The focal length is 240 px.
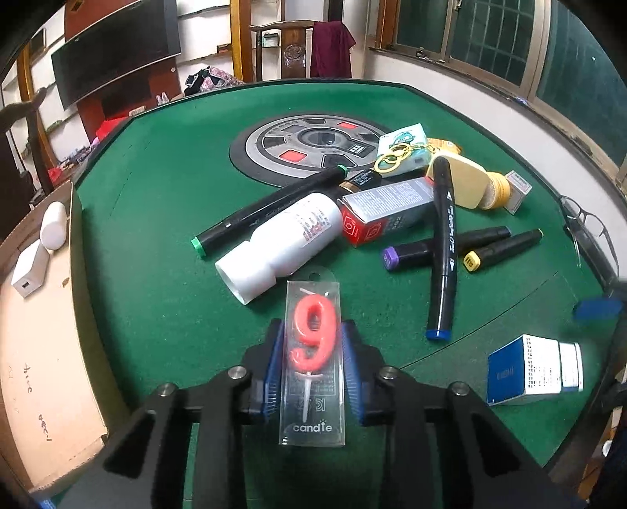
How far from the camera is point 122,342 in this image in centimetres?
11.8

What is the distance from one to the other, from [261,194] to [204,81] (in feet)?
5.811

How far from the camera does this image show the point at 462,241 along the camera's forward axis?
159 mm

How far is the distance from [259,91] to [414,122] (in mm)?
354

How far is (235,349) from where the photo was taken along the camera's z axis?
0.124 m

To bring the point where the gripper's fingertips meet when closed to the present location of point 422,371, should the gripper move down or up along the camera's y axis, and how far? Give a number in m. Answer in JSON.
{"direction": "down", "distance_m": 0.026}

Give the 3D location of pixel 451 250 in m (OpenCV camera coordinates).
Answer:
(0.089, -0.009, 0.136)

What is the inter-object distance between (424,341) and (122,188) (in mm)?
348

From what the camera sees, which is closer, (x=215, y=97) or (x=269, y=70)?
(x=215, y=97)

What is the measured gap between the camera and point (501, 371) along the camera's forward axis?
0.320ft

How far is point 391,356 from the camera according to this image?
0.123 metres

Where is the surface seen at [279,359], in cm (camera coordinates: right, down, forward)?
(-1.3, 3.9, 9.3)

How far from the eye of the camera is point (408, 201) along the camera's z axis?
16.1cm

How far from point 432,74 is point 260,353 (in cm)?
176.7

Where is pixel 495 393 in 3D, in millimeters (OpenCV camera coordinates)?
(109, 77, 96)

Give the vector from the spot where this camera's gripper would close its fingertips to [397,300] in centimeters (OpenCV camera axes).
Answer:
(5.4, -1.2, 1.4)

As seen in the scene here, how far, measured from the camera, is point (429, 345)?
126 mm

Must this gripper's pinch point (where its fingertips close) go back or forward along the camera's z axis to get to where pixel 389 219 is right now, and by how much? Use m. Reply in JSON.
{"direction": "forward", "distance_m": 0.027}

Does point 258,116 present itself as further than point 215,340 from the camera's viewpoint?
Yes

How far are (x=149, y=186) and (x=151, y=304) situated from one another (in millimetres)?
158

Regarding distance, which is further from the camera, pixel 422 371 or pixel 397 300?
pixel 397 300

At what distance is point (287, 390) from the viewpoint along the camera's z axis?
0.328 ft

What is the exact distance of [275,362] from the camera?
3.43 inches

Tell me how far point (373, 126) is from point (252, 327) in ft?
1.073

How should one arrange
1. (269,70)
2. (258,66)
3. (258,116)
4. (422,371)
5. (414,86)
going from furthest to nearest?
(269,70), (414,86), (258,66), (258,116), (422,371)

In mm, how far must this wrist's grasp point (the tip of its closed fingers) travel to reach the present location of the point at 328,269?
43

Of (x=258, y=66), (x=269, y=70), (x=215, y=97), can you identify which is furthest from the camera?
(x=269, y=70)
